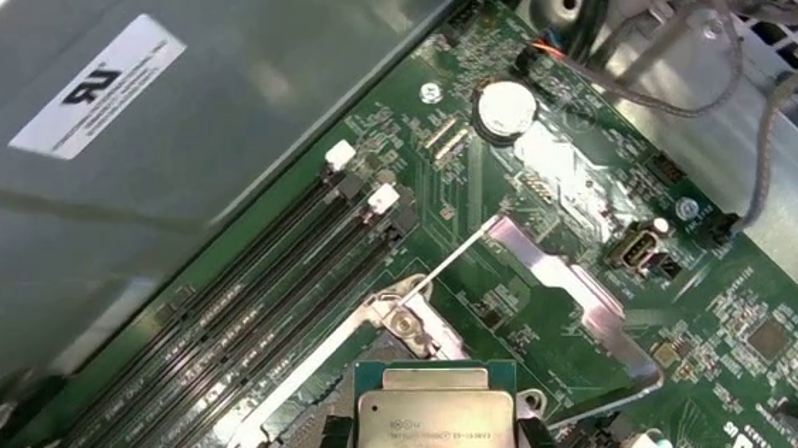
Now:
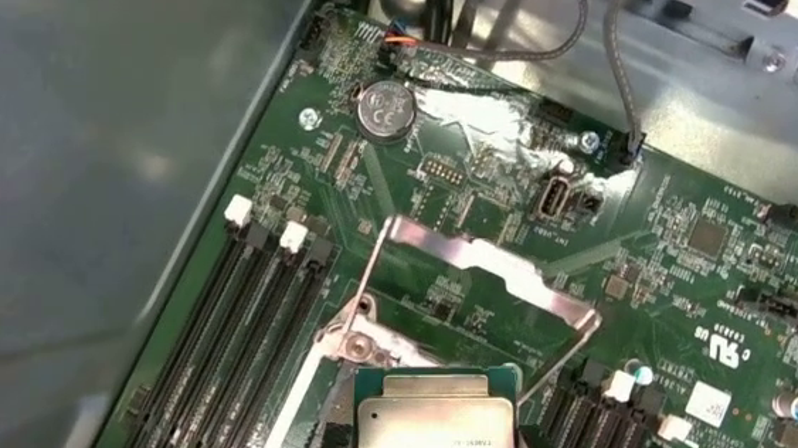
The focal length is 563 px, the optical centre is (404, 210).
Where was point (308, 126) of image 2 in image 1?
[426, 100]
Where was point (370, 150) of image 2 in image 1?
[477, 143]
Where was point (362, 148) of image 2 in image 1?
[470, 138]
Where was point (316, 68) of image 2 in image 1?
[453, 48]
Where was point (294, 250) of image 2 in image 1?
[379, 211]
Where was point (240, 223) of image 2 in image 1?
[337, 168]
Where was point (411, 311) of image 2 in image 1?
[463, 307]
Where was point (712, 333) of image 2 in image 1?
[740, 433]
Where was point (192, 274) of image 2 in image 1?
[270, 199]
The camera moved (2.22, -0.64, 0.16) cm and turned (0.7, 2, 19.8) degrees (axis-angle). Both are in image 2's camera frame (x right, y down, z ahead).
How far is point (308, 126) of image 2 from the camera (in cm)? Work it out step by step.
In image 1: (426, 100)
Lens distortion: small
Without the rotation = (426, 100) rotated by (-0.7, -2, -19.8) degrees = (369, 109)
Parallax in x = 369 − 308 = 61 px
Pixels from centre = 369 − 404 = -35 px
Depth = (focal length × move right − pixels from centre × move ahead) ÷ parallax = (563 × 2.22 − (-35) × 0.16) ÷ 61 = (1249.86 − (-5.6)) ÷ 61 = 1255.46 ÷ 61 = 20.6 cm
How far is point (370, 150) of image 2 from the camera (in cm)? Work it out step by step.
In image 1: (477, 143)
Lens distortion: small
Without the rotation = (477, 143) rotated by (-0.7, -2, -19.8) degrees = (432, 133)
Parallax in x = 432 − 370 = 62 px
Pixels from centre = 432 − 404 = 28 px
Depth = (focal length × move right − pixels from centre × move ahead) ÷ parallax = (563 × 2.22 − 28 × 0.16) ÷ 62 = (1249.86 − 4.48) ÷ 62 = 1245.38 ÷ 62 = 20.1 cm
